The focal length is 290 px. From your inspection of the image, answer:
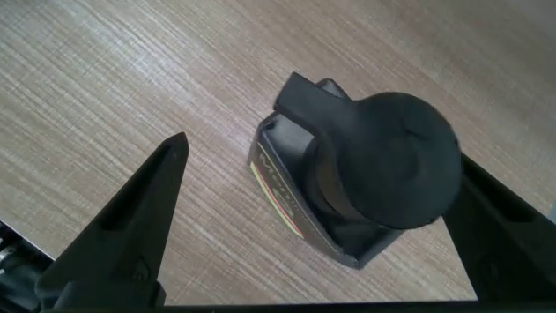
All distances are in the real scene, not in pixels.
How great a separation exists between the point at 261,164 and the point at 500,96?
0.233 m

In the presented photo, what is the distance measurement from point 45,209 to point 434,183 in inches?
8.26

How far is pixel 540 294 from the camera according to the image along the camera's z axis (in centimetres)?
6.2

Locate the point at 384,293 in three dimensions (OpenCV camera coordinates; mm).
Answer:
(74, 95, 200)

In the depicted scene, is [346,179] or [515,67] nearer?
[346,179]

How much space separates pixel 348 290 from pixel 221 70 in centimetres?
17.6

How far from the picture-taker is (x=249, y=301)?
0.184 metres

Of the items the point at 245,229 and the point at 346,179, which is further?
the point at 245,229

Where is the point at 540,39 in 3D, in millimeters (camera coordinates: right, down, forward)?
(238, -106, 260)

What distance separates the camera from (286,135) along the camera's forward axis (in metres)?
0.092

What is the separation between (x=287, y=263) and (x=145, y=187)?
13.1 centimetres

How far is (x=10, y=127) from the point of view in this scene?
177 millimetres

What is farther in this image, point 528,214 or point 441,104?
point 441,104

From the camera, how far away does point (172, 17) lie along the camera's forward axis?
20.5cm

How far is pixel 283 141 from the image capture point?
0.093 metres

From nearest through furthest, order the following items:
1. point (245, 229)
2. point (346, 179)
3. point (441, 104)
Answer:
1. point (346, 179)
2. point (245, 229)
3. point (441, 104)

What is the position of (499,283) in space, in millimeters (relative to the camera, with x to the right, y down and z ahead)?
(56, 32, 73)

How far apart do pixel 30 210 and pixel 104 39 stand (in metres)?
0.119

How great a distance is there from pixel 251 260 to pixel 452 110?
19.4 centimetres

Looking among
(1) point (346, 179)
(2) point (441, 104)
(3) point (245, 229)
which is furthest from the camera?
(2) point (441, 104)

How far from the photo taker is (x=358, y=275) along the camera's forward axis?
198mm

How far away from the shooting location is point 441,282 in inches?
8.17

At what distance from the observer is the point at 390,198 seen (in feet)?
0.202
